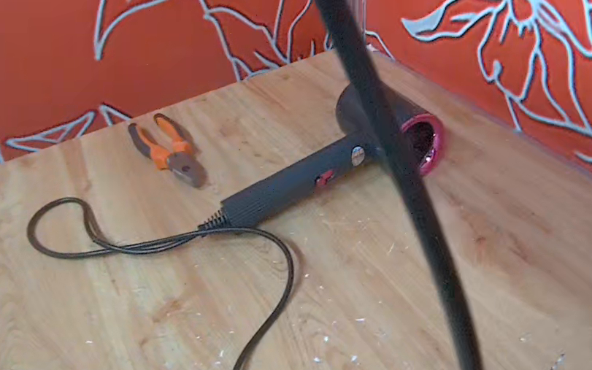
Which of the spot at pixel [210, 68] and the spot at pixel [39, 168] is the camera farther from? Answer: The spot at pixel [210, 68].
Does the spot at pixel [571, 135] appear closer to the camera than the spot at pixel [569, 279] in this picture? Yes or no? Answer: No.
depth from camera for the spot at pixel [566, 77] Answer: 517 mm.
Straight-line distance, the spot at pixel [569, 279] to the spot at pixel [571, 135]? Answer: 200 mm.
